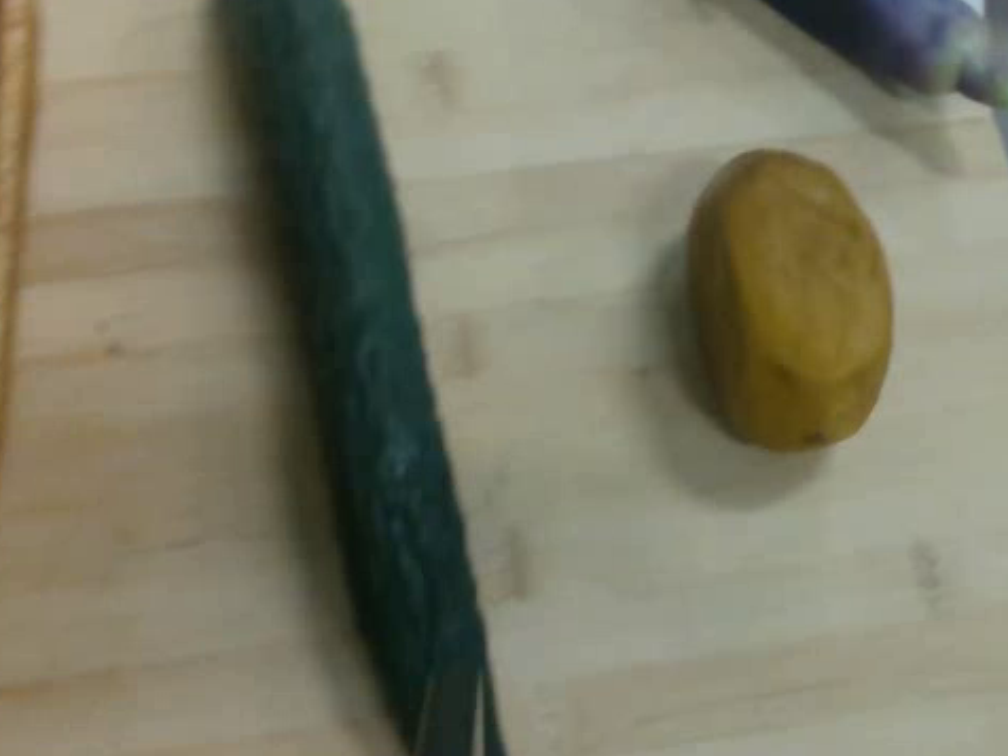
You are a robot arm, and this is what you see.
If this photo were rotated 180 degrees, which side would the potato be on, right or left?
Left.
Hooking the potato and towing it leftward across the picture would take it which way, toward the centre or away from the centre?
Toward the centre.
